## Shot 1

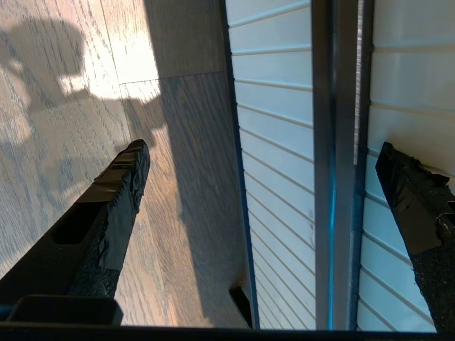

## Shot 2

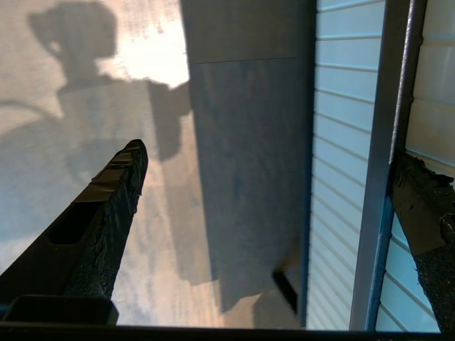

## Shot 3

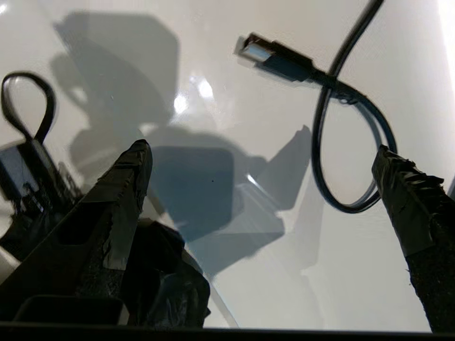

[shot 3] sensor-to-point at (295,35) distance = 16.2 centimeters
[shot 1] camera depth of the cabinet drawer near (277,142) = 20.7 centimeters
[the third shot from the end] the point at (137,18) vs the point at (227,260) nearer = the point at (137,18)
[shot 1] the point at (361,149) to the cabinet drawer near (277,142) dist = 8.0 centimeters
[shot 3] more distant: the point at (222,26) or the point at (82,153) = the point at (82,153)
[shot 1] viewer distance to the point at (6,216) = 33.5 centimeters
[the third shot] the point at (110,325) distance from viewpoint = 5.2 centimeters
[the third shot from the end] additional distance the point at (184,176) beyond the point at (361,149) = 26.6 centimeters
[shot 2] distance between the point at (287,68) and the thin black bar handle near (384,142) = 27.5 centimeters
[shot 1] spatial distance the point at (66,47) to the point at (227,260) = 34.3 centimeters
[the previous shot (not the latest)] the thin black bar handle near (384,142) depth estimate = 12.0 centimeters
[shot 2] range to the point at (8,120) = 32.0 centimeters
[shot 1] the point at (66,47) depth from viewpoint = 30.8 centimeters
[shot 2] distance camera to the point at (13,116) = 32.0 centimeters
